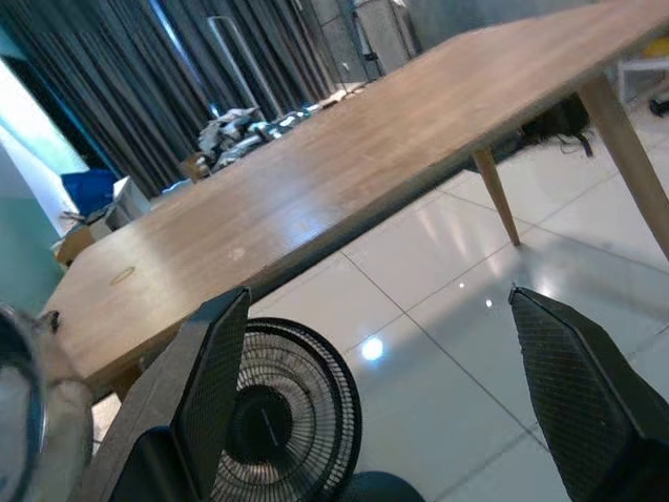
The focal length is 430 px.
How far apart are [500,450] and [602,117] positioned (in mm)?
630

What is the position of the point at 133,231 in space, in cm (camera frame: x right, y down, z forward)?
(-40.1, -3.9, 84.5)

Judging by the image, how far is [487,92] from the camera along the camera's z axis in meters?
0.61

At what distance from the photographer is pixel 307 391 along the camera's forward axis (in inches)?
23.90

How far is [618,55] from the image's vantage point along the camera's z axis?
0.54m

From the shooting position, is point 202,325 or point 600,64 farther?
point 600,64

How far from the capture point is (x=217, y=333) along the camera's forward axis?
0.08m

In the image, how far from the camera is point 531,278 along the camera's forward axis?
3.922 ft

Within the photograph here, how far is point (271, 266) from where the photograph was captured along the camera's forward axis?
45.4 centimetres

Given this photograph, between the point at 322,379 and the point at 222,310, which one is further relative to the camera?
the point at 322,379

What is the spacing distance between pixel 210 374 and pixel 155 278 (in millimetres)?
536

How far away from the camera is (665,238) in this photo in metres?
0.71

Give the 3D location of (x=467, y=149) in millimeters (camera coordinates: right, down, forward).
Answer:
(160, -122, 511)

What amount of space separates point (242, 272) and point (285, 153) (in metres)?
0.42

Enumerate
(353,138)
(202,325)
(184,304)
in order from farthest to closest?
(353,138)
(184,304)
(202,325)

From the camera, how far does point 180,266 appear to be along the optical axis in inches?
22.14

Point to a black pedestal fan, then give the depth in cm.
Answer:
(277,420), 58.5 cm

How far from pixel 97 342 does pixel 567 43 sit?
767 mm
